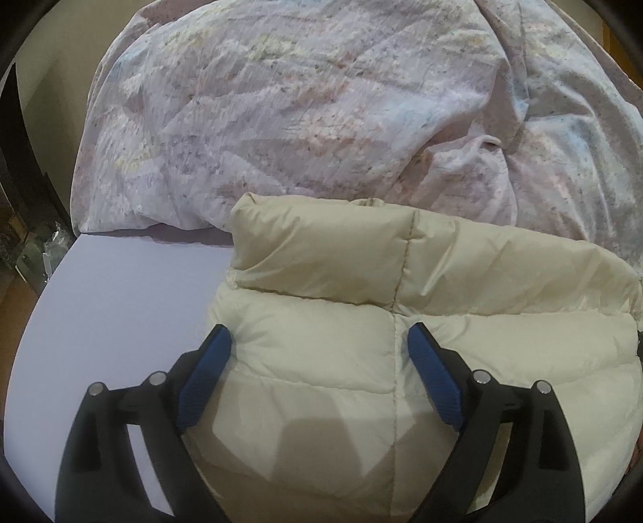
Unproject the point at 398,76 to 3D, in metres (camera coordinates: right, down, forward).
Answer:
(0.059, -0.140, 0.140)

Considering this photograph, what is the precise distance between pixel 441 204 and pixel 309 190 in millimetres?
102

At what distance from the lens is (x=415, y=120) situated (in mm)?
143

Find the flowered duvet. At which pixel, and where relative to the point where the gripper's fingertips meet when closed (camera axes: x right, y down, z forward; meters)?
[302,109], offset (-0.013, -0.144, 0.020)

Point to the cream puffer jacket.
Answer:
[472, 336]

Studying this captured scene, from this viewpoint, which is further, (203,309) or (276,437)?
(203,309)

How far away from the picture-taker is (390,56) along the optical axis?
13.5 cm

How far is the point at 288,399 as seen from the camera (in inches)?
3.77

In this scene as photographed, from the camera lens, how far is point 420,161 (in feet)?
0.513

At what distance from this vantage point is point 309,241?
12.0cm

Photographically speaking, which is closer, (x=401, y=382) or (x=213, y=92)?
(x=401, y=382)

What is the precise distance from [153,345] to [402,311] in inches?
7.63

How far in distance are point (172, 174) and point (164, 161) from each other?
16 mm

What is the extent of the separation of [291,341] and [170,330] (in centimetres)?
12.9

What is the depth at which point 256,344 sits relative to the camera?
115 millimetres

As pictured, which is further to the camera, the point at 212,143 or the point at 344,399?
the point at 212,143

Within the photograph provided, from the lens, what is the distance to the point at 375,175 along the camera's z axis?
15.9 cm

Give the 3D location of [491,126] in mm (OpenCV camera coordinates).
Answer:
(163, -129, 167)

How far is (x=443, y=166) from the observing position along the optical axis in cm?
15.6
